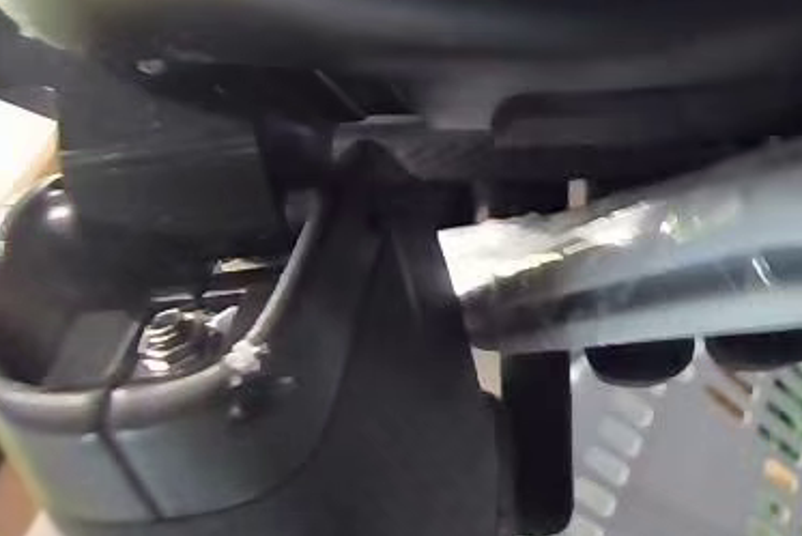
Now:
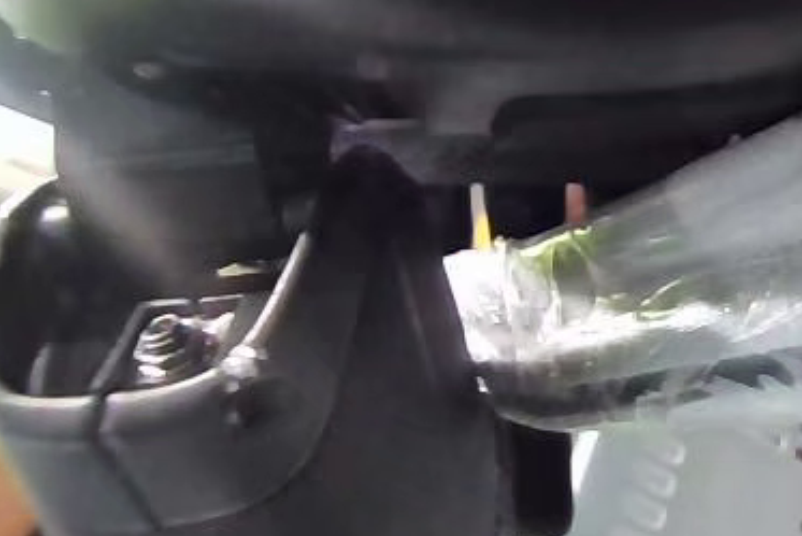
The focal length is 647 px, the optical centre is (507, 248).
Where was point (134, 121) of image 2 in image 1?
moved
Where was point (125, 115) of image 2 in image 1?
moved
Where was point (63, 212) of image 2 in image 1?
on the gripper
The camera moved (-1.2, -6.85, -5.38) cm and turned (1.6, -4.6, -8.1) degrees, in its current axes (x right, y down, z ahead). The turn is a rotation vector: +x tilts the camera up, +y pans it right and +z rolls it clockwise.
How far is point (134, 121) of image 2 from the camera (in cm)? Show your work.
In image 1: it moved, so can't triangulate
Estimated depth ≈ 6.1 cm
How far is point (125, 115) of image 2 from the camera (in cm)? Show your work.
In image 1: it moved, so can't triangulate
Estimated depth ≈ 6.1 cm
